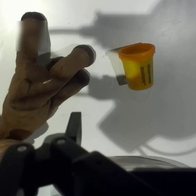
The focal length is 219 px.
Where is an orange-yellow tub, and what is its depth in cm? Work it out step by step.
Position in the image: (138, 70)
Edges: (136, 43), (136, 90)
Apparent span = 90 - 43 = 47 px
Actual span ≈ 6.9 cm
Depth = focal length · actual span / apparent span = 219 · 6.9 / 47 = 32.2 cm
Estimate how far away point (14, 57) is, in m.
0.313
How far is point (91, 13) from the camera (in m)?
0.306
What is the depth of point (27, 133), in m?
0.289
